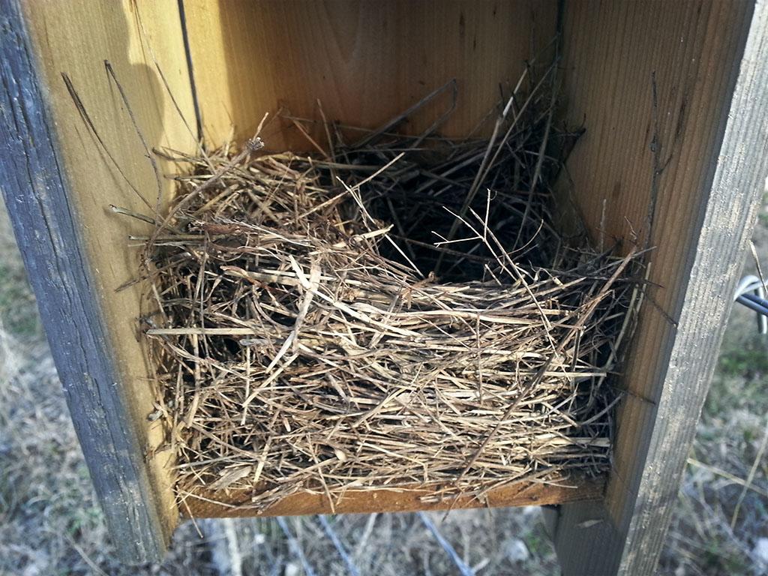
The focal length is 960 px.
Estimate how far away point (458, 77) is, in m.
0.328
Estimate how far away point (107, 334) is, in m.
0.251
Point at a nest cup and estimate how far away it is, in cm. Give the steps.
Pixel: (387, 316)
Opposite edges: (153, 343), (637, 285)
Apparent span = sqrt((637 - 153)^2 + (343 - 285)^2) = 487 px
Physical span ≈ 14.0 cm
Depth = focal length * physical span / apparent span = 960 * 14.0 / 487 = 27.6 cm
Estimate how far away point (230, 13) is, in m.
0.311
